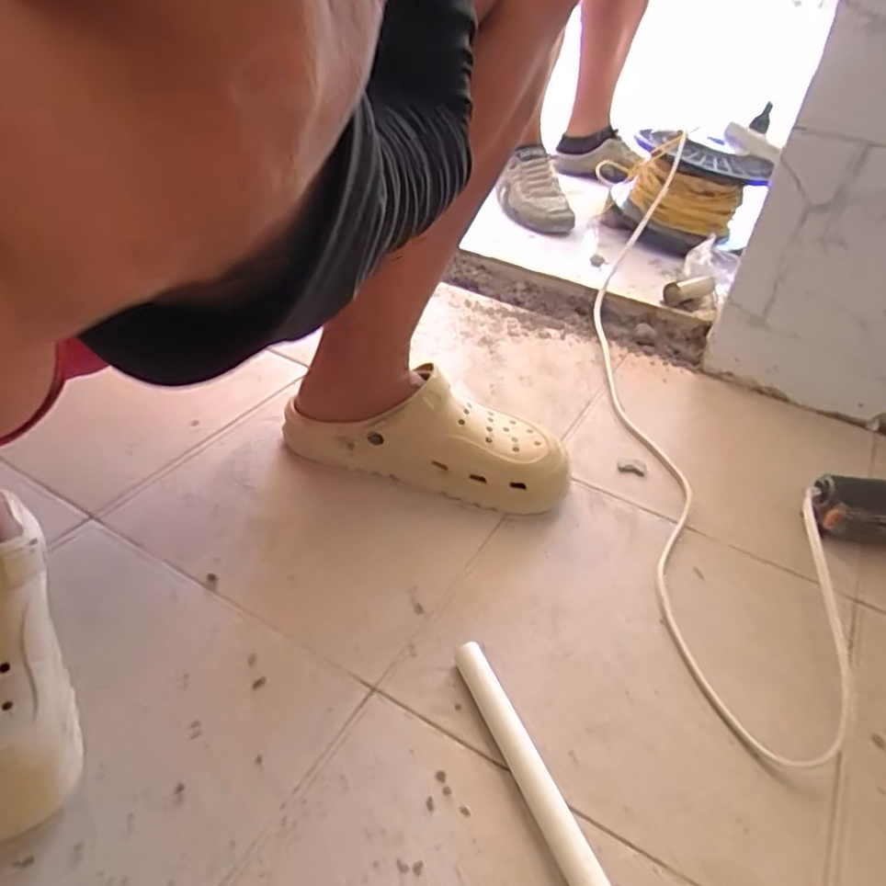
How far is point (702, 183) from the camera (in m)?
0.98
